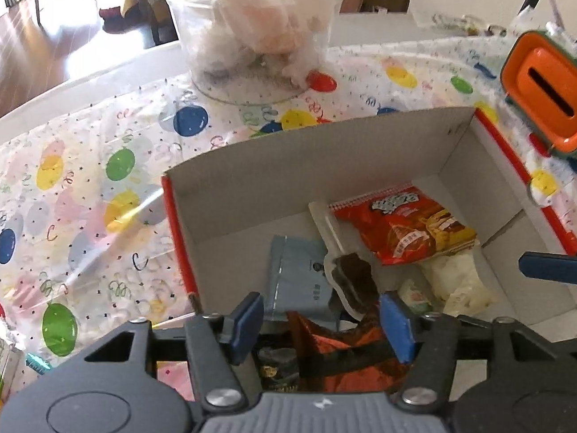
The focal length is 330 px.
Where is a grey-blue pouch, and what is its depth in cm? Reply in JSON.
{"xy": [300, 287], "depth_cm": 26.0}
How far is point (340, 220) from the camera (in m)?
0.311
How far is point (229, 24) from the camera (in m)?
0.282
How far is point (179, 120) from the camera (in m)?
0.356
